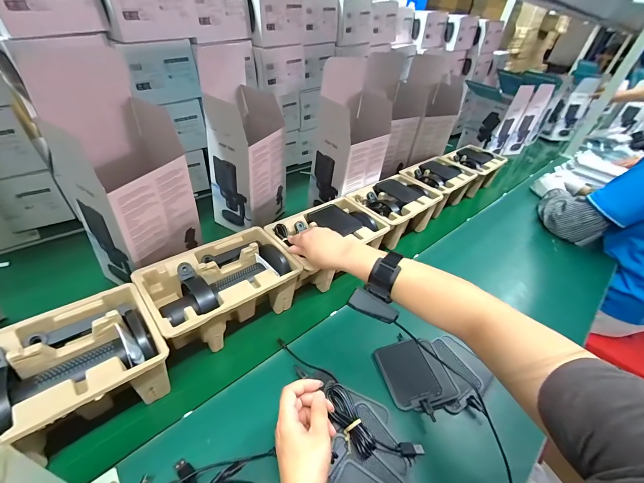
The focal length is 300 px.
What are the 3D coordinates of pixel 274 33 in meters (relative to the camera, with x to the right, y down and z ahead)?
(-0.117, -0.506, 0.721)

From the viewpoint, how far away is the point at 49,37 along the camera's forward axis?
0.479 m

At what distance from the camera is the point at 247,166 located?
0.587 metres

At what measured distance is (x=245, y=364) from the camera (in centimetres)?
52.4

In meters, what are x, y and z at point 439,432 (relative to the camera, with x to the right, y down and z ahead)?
(0.169, 0.275, 0.426)

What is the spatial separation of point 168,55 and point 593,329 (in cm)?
127.8

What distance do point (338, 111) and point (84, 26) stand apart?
0.464 meters

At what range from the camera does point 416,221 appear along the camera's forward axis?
0.775 m

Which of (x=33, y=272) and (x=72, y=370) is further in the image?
(x=33, y=272)

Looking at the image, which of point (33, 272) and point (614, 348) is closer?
point (33, 272)

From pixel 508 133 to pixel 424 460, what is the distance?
4.258 feet

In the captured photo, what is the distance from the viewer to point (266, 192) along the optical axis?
26.45 inches

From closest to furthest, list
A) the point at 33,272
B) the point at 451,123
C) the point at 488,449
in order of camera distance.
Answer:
the point at 488,449
the point at 33,272
the point at 451,123

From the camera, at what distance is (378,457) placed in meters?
0.368

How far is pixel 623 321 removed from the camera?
0.805m

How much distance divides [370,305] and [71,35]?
0.663m

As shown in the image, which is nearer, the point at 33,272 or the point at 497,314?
the point at 497,314

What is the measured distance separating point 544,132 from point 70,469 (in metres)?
2.074

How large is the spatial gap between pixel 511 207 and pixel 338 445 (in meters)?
0.885

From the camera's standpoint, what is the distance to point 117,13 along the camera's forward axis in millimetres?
513

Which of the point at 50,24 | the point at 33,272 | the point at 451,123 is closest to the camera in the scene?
the point at 50,24

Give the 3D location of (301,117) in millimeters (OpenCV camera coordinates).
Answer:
(-65, -388, 925)

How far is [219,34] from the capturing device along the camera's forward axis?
66.1 centimetres
